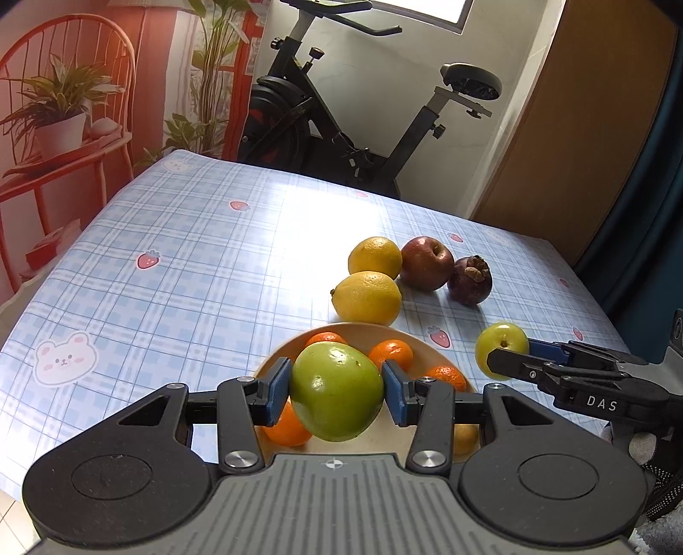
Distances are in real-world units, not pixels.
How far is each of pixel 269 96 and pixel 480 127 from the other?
86.2 cm

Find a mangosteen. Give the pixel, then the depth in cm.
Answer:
(469, 279), 34.5 cm

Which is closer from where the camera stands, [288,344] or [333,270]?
[288,344]

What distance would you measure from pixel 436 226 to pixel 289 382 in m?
0.46

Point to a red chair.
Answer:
[68,165]

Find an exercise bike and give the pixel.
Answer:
[328,127]

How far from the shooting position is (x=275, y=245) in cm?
36.7

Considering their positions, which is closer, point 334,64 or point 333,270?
point 333,270

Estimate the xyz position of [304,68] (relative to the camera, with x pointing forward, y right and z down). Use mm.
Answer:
(962, -112, -812)

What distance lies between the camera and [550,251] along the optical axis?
624 millimetres

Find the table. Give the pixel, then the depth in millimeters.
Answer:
[179, 273], 294 millimeters

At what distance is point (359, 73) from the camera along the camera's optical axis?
1.15 m

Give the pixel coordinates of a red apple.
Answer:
[427, 264]

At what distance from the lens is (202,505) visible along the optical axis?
44mm

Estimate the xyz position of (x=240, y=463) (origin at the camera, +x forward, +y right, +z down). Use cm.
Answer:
(5.9, -2.0, 3.7)

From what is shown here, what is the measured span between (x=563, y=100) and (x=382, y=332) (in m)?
0.69

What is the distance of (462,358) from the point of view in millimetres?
310

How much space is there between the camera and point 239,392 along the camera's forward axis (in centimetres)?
9.3

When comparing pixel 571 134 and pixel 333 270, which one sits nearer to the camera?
pixel 333 270

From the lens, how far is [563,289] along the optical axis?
1.637 feet

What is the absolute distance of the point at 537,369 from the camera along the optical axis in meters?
0.18

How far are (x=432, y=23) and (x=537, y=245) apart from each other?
3.301 feet

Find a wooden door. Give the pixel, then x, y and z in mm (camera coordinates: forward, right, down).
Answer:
(576, 127), at (500, 554, -370)
